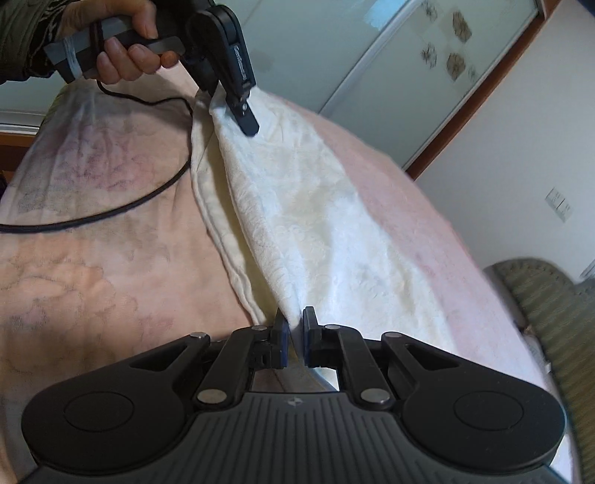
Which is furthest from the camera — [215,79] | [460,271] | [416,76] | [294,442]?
[416,76]

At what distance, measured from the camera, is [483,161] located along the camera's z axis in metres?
1.434

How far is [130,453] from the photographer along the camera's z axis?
0.034 metres

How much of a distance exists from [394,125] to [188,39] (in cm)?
132.7

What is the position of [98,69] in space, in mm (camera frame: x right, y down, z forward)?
(-178, -163, 154)

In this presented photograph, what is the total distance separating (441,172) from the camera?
1669 millimetres

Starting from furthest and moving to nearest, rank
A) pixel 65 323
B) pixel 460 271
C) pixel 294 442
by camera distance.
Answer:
pixel 460 271
pixel 65 323
pixel 294 442

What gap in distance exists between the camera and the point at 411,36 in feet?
2.818

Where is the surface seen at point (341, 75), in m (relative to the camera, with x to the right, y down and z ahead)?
(0.161, -0.717, 0.946)

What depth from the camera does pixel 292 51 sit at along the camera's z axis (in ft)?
2.658

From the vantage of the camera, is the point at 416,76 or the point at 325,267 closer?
the point at 325,267

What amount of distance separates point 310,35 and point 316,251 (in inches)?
37.43

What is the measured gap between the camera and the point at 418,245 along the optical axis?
18.82 inches

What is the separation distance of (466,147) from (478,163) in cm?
14.9

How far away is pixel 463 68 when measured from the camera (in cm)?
106.0

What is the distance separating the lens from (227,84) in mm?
211

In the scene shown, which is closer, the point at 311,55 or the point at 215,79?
the point at 215,79

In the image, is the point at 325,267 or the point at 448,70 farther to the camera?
the point at 448,70

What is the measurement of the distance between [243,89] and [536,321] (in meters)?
1.662

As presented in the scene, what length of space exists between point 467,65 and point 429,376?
1.678 meters

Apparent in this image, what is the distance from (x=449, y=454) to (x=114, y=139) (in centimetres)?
29.0

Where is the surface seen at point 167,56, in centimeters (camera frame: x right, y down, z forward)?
(-12.1, -18.0, 18.5)

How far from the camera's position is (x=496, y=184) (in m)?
1.371
